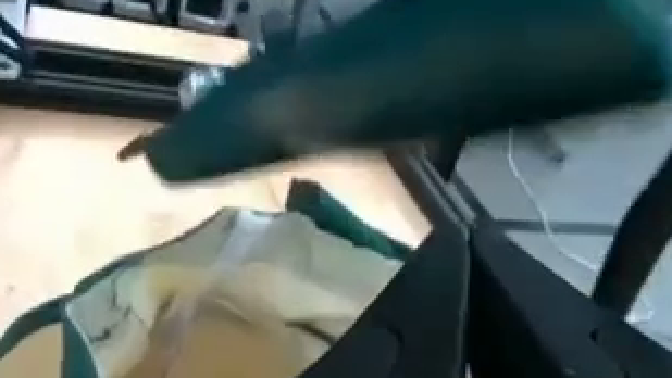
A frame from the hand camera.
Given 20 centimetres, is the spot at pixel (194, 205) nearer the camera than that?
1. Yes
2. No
2
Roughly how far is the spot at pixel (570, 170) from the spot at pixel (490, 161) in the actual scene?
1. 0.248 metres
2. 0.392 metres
2
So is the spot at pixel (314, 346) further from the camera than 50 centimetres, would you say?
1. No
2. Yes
1
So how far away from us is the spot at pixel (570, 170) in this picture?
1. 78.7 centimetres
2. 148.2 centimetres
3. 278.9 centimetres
3
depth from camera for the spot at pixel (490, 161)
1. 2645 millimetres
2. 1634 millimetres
1
